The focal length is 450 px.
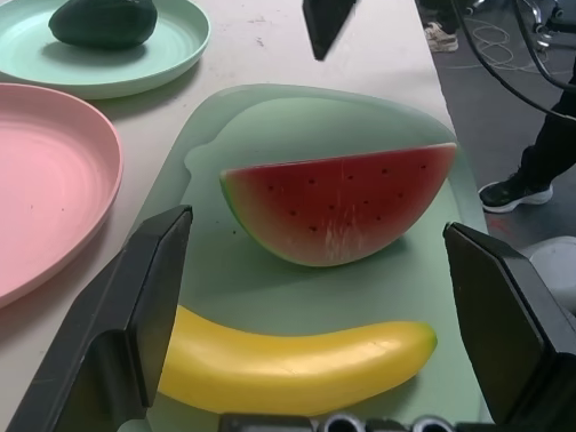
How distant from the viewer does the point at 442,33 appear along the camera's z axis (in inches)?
84.88

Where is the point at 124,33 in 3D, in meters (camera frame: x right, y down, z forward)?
(-0.135, -0.150, 0.365)

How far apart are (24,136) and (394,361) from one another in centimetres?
27.0

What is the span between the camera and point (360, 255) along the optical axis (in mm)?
242

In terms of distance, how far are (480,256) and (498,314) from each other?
0.049ft

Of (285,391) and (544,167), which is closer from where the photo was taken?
(285,391)

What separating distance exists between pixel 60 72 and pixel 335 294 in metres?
0.285

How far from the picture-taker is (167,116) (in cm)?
33.4

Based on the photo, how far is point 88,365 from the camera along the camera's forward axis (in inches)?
2.96

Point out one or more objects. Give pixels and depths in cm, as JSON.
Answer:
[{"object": "dark green avocado", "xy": [104, 15], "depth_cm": 35.4}, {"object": "mint green plate", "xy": [31, 55], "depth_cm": 36.7}]

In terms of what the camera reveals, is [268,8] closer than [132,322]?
No

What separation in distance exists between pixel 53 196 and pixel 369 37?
0.339 meters

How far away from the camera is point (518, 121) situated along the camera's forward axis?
5.692ft

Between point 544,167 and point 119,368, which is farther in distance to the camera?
point 544,167

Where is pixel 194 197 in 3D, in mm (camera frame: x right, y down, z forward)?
(-58, -12, 278)

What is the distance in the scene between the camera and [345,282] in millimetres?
246

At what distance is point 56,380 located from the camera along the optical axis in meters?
0.070

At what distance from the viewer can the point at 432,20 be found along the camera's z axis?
2.211 meters
